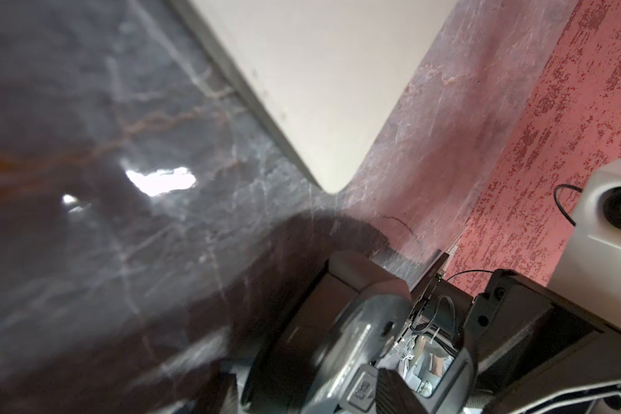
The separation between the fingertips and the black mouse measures 2.2 cm.
